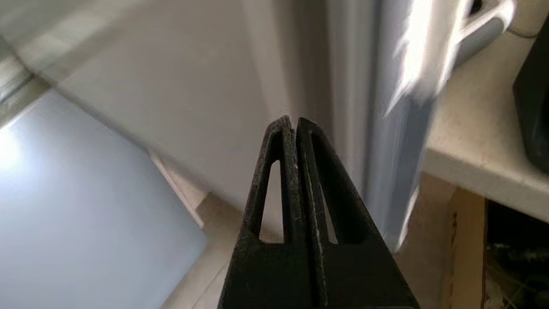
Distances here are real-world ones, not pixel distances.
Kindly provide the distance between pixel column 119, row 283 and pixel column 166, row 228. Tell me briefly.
It's about 17.5 centimetres.
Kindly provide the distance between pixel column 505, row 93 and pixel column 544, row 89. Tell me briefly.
It's about 3.8 centimetres.
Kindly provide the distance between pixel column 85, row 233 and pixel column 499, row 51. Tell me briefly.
It's about 80.0 centimetres.
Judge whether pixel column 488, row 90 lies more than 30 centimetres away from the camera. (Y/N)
Y.
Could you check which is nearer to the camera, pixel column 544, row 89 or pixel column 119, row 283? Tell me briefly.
That's pixel column 544, row 89.
